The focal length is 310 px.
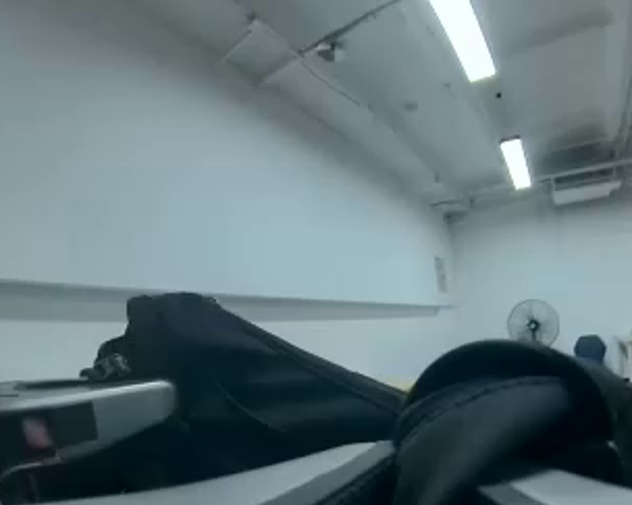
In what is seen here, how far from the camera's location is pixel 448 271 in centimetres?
453.0

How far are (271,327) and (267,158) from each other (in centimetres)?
115.4

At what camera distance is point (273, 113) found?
2357 millimetres

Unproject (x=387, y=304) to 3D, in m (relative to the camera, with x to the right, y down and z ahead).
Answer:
(0.715, 0.525, 3.090)

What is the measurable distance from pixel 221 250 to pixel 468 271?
4.02 metres

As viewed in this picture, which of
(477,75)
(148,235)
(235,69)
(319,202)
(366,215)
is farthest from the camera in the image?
(366,215)

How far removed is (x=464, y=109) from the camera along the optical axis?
277.7 centimetres

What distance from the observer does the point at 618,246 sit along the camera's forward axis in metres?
3.05

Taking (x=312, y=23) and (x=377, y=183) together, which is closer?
(x=312, y=23)

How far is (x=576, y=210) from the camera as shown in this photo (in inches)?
139.12

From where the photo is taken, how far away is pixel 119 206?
146.4 cm

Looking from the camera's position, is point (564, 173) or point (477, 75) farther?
point (564, 173)

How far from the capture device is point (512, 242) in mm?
4145

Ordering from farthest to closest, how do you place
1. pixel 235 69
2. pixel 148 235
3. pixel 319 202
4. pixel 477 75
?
pixel 319 202
pixel 235 69
pixel 477 75
pixel 148 235

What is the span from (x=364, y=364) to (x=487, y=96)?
9.460ft

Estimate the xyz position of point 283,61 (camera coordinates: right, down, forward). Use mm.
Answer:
(-272, -1318, 2094)

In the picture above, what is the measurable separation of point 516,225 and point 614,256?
5.051 feet

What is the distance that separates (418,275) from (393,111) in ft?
6.36

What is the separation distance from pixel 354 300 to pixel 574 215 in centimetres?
362.2

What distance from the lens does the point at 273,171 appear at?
2.26 m

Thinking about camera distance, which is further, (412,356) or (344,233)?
(412,356)

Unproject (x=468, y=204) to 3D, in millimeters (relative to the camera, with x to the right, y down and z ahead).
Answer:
(2264, -778, 4355)

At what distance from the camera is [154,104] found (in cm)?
167.0
